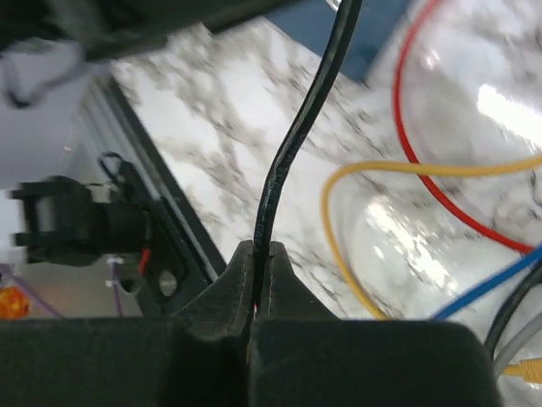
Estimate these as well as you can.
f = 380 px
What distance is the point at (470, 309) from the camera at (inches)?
Close to 9.6 in.

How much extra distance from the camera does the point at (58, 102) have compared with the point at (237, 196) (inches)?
Around 8.9 in, I think.

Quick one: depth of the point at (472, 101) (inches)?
The point at (472, 101) sits about 9.8 in away.

